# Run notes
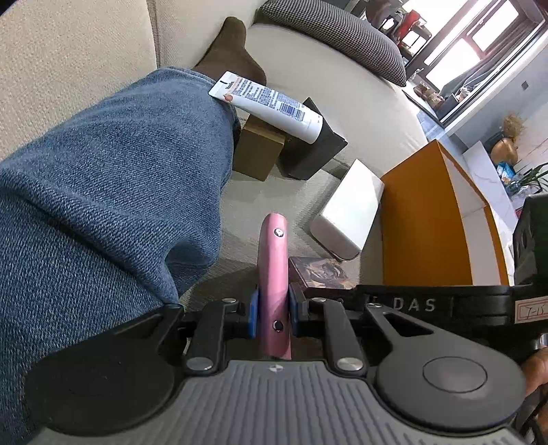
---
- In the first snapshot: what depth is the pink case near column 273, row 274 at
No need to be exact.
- 143 mm
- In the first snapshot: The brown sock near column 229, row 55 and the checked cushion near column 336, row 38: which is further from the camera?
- The checked cushion
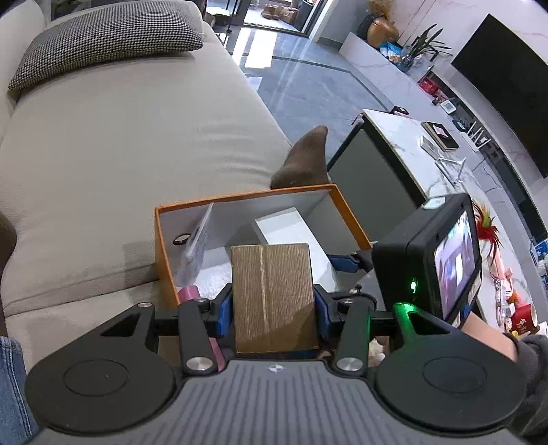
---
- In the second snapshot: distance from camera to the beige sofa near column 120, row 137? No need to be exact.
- 338 mm
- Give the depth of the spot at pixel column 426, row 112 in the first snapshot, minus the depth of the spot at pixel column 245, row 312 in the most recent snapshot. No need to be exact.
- 2310 mm
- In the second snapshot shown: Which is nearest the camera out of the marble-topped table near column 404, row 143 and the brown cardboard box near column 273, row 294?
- The brown cardboard box
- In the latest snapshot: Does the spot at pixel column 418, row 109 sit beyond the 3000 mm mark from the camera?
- No
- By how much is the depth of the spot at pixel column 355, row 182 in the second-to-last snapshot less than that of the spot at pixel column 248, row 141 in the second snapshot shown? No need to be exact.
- 134 mm
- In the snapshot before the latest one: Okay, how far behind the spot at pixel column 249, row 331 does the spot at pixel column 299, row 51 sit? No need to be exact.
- 406 mm
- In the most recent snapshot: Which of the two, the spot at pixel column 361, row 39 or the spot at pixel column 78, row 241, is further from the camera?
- The spot at pixel column 361, row 39
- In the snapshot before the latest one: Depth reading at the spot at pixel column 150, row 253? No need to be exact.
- 99 mm
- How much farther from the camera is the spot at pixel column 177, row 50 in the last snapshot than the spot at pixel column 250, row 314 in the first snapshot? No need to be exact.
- 384 mm
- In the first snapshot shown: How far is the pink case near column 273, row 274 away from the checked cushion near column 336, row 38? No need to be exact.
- 768 mm
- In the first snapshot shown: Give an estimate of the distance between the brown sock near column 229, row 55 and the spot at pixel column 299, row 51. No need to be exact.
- 275 mm
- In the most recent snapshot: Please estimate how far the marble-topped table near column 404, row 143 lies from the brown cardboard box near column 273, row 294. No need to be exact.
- 782 mm
